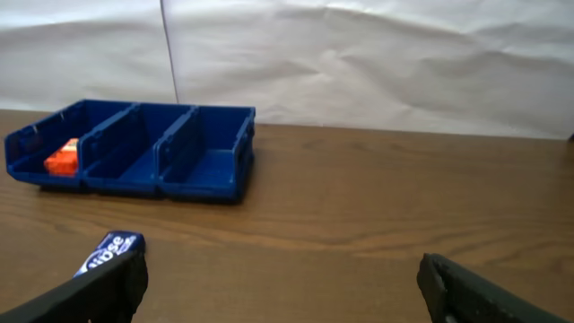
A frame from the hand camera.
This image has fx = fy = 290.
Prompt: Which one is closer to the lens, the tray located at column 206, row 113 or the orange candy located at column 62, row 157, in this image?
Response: orange candy

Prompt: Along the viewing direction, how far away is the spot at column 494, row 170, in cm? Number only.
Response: 47.8

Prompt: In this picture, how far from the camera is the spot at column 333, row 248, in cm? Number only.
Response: 32.8

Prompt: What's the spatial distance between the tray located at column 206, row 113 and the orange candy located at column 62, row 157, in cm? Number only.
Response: 20.8

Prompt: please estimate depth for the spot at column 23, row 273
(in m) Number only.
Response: 0.291

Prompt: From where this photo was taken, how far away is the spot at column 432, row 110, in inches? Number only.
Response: 22.6

